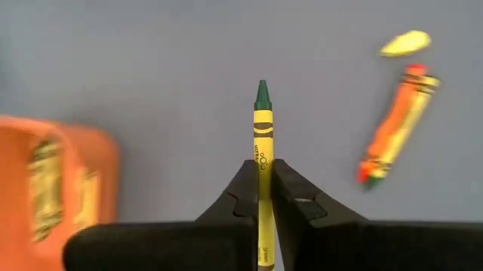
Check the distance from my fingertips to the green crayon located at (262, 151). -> 1.3 cm
